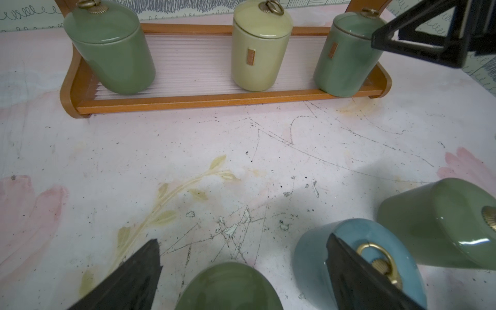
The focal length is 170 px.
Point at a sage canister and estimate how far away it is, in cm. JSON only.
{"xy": [262, 23], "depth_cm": 20.9}
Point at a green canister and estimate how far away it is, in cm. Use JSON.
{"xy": [102, 27], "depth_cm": 18.6}
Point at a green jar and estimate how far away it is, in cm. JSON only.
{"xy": [440, 216], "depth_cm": 15.7}
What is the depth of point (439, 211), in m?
0.16
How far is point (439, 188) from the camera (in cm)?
16.9
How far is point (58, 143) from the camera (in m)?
0.22
